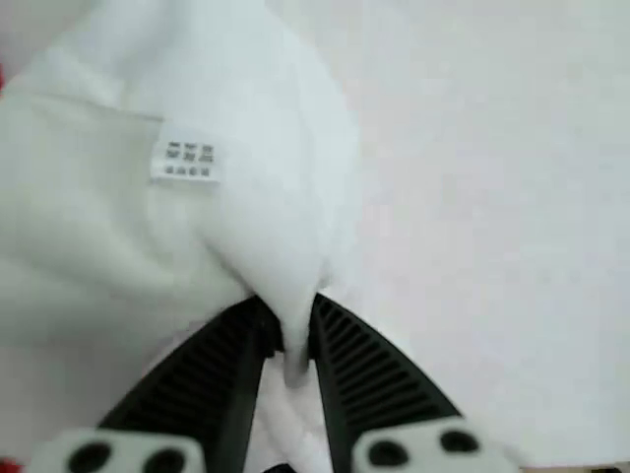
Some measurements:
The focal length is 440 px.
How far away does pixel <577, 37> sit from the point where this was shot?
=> approx. 0.18 m
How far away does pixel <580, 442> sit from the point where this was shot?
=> approx. 0.24 m
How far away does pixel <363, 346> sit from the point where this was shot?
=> approx. 0.11 m
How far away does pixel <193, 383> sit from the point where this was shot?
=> approx. 0.10 m
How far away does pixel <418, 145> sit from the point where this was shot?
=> approx. 0.20 m
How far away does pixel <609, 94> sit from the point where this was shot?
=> approx. 0.19 m
